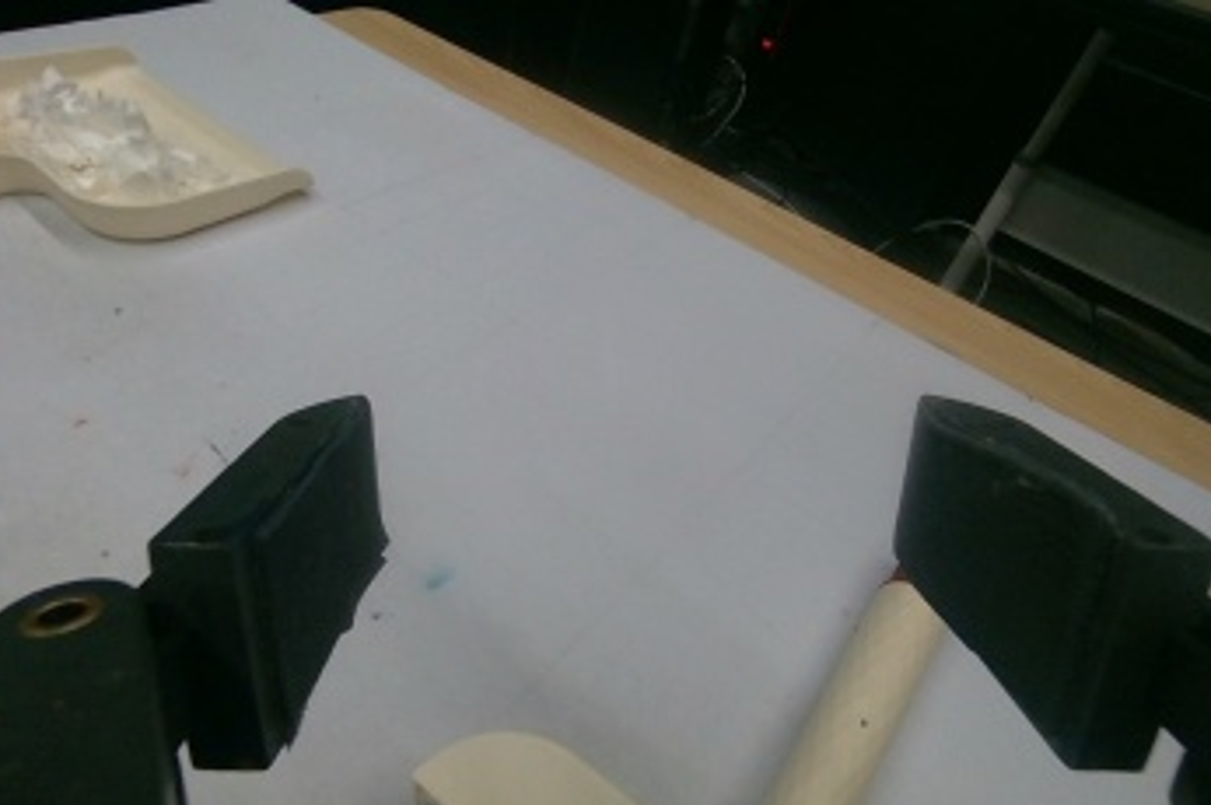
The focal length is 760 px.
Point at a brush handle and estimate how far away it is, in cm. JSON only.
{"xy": [866, 694], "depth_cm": 23.3}
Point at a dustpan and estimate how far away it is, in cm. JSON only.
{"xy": [155, 183], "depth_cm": 33.7}
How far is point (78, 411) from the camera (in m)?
0.266
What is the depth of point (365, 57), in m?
0.520
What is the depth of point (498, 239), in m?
0.388
